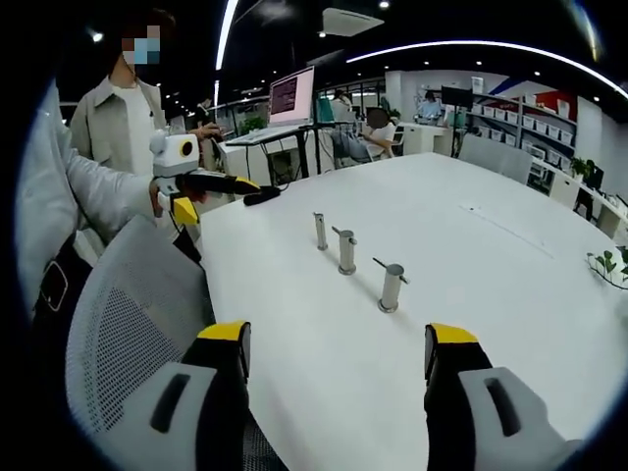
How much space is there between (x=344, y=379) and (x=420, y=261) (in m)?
0.215

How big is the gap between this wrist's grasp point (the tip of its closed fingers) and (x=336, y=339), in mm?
103

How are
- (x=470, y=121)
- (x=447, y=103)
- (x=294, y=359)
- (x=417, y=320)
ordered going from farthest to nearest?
1. (x=470, y=121)
2. (x=447, y=103)
3. (x=417, y=320)
4. (x=294, y=359)

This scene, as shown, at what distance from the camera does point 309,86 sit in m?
0.627

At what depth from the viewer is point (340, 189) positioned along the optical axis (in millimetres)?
580

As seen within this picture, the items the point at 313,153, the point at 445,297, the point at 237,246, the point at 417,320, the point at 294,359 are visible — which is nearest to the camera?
the point at 294,359

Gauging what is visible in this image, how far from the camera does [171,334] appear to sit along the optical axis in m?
0.167

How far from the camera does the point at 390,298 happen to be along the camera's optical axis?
0.750 feet

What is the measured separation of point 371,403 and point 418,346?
0.272 feet

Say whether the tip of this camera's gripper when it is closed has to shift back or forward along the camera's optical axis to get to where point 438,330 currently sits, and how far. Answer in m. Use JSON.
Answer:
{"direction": "back", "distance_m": 0.037}

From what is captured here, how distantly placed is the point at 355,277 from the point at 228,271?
0.212 m

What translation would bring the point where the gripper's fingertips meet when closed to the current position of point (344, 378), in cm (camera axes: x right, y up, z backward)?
(1.3, -8.1, -4.6)

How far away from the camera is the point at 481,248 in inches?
12.34

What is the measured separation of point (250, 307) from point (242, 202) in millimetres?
391

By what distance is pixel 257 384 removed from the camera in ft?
0.543

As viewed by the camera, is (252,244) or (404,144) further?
(404,144)

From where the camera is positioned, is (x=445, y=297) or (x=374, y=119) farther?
(x=374, y=119)

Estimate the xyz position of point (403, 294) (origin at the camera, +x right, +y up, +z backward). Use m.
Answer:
(0.101, -0.079, -0.257)

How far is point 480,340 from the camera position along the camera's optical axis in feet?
0.572

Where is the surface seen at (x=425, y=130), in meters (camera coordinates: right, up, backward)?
(1.626, 1.759, -2.876)

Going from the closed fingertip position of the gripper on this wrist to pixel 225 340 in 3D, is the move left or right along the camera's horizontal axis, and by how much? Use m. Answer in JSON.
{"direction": "left", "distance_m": 0.053}

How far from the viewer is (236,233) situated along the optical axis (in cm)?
42.4

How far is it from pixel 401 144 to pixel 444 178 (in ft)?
10.038

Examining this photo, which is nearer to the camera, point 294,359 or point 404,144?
point 294,359

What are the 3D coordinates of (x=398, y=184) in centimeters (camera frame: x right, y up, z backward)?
(21.4, 15.5, -59.1)

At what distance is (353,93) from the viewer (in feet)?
15.912

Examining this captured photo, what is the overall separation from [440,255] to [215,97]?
5865 mm
